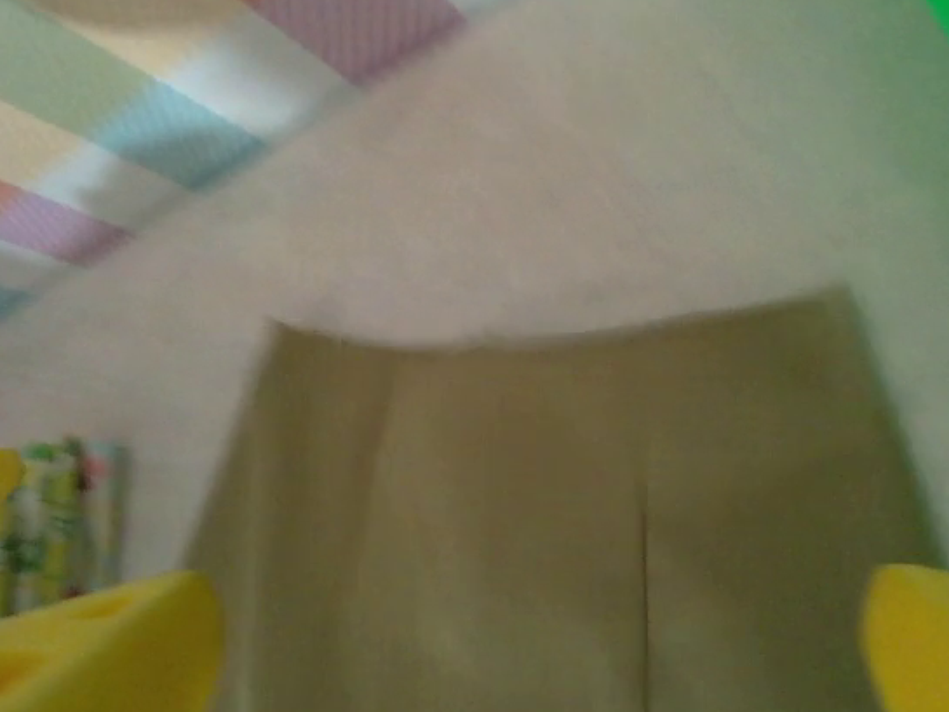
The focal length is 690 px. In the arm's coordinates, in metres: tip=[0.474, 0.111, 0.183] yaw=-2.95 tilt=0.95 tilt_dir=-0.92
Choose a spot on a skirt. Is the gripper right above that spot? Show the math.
Skirt: pixel (554, 505)
Spot straight below the gripper: (804, 602)
Error right in the picture ≈ -0.092 m
Error up in the picture ≈ 0.038 m
Picture right, in the arm's axes = (cos(yaw), sin(yaw)) = (cos(-2.95), sin(-2.95)) = (-0.982, -0.190)
Picture up, in the arm's axes = (-sin(yaw), cos(yaw)) = (0.190, -0.982)
Move = error right × picture right + error up × picture up = -0.092 × (-0.982, -0.190) + 0.038 × (0.190, -0.982) = (0.098, -0.020) m
New position = tip + move = (0.474, 0.111) + (0.098, -0.020) = (0.572, 0.091) m
Distance to move = √(0.098² + (-0.020)²) = 0.100 m
Lined up (within 0.02 m)? 0.100 ≥ 0.02, so no
